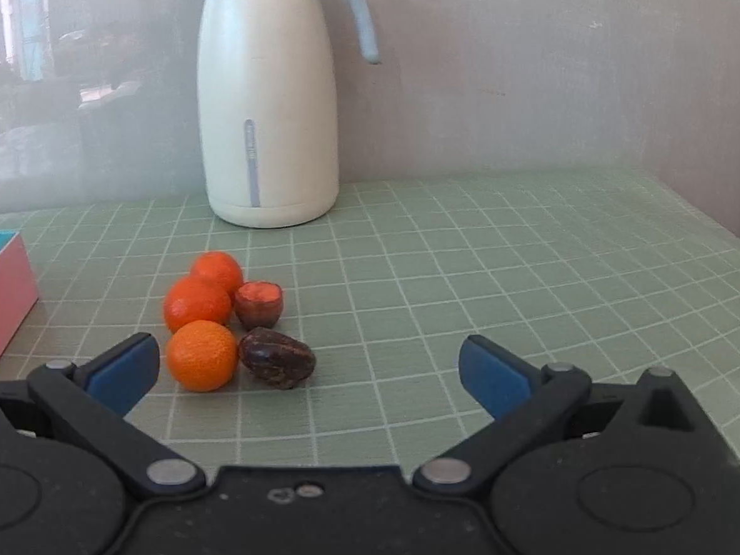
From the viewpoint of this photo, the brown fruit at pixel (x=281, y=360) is 22.1 centimetres away.
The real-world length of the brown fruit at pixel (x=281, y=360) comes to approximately 3.9 centimetres.
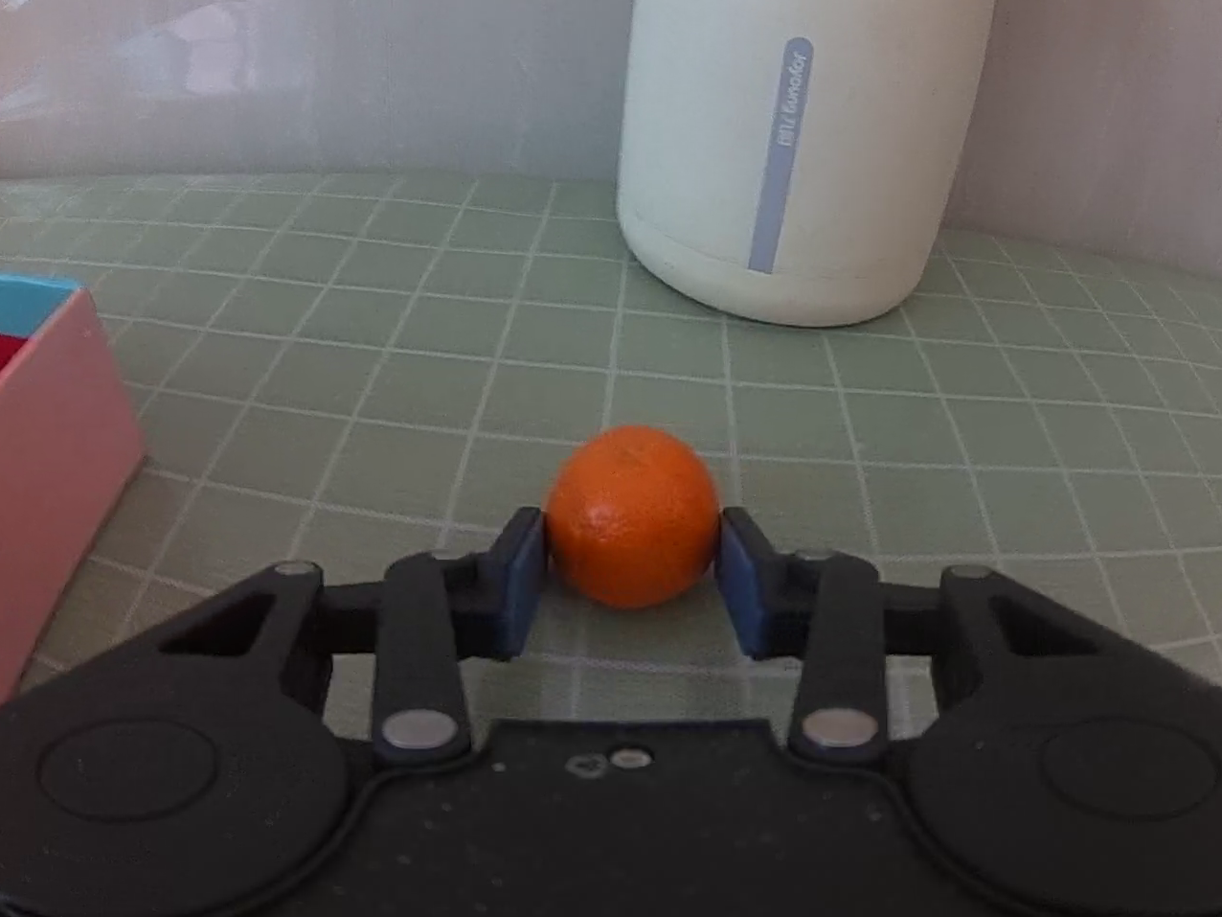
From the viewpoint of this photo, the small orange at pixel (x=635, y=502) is 12.2 centimetres away.
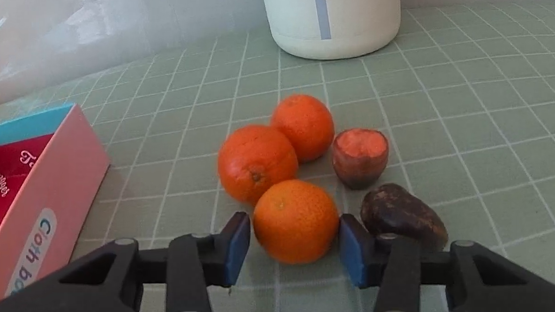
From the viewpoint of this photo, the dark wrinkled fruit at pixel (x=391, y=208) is 13.0 centimetres away.
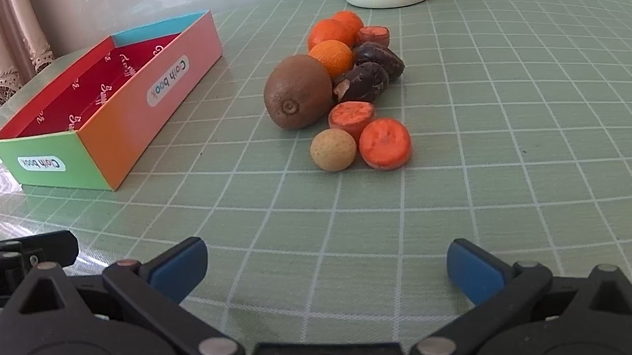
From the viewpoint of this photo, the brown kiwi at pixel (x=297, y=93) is 23.5 centimetres away.
